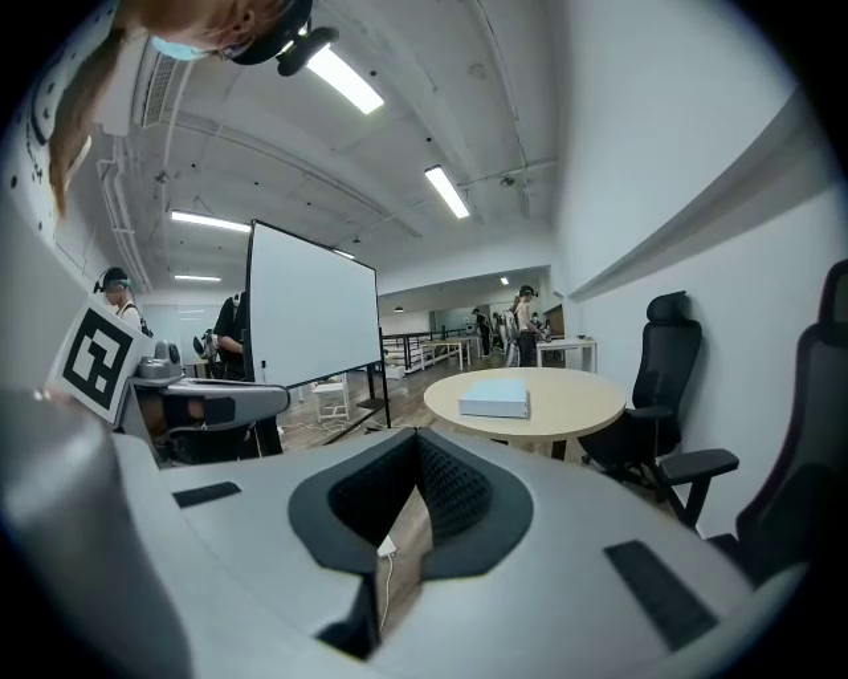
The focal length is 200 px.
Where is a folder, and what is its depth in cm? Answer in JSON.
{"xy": [496, 397], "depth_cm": 69.9}
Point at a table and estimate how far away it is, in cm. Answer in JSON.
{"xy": [569, 394], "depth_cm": 75.1}
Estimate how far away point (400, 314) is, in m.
5.945
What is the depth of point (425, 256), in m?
4.575
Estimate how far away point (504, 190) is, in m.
2.785
